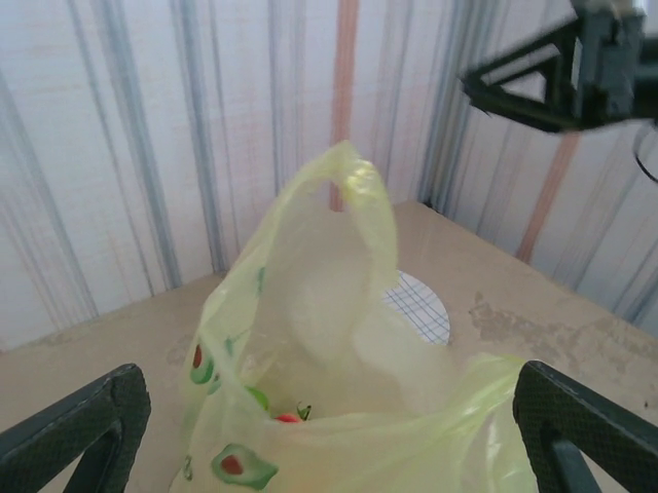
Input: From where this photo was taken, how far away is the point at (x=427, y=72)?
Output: I'd estimate 80.7 cm.
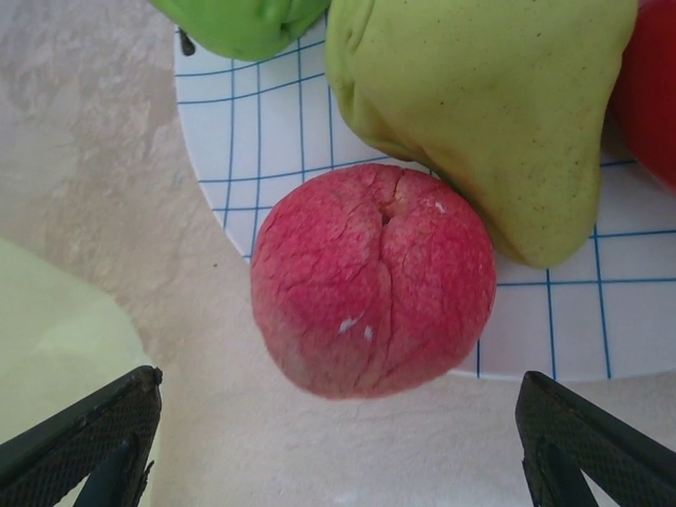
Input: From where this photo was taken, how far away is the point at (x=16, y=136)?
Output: I'd estimate 26.0 cm.
